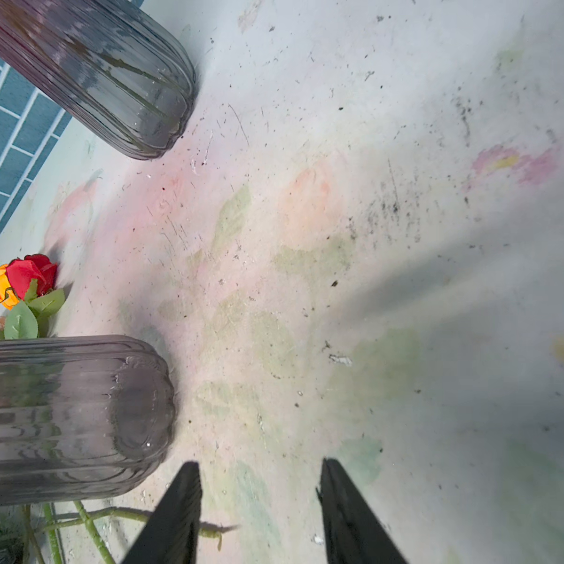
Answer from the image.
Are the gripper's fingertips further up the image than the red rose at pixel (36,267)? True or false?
False.

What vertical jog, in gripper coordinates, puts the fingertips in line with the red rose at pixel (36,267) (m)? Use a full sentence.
The TCP, moving up or down in the end effector's frame to center on the red rose at pixel (36,267), needs to go 0.063 metres down.

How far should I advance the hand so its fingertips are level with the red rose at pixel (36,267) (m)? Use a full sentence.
Depth-wise, along the approach, the red rose at pixel (36,267) lies in front of the fingers by 0.311 metres.

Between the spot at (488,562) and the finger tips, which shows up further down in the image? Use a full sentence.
In the image, the spot at (488,562) appears further down.

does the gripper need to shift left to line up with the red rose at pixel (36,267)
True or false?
True

